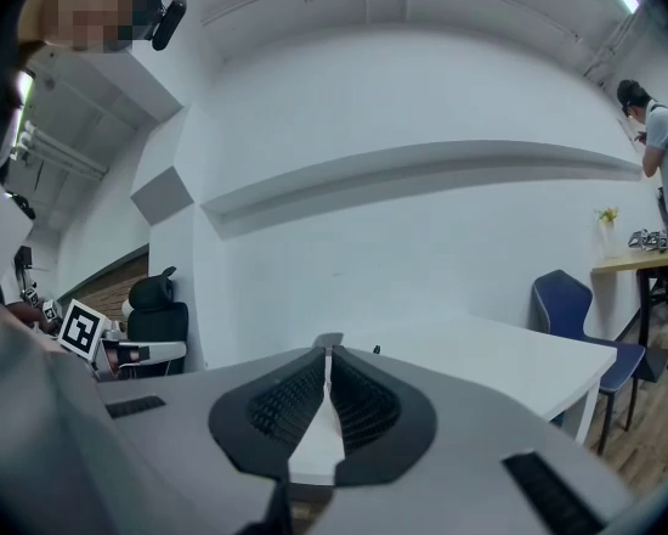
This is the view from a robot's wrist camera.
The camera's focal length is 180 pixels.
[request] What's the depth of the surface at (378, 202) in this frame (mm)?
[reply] About 814 millimetres
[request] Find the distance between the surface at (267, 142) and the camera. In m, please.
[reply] About 0.749 metres
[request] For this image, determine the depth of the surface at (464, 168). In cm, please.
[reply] About 76.9 centimetres
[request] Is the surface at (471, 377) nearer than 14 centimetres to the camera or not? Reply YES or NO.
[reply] NO
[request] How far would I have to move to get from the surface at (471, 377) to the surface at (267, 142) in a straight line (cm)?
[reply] About 112.0 centimetres
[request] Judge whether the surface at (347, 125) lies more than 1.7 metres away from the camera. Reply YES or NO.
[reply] NO
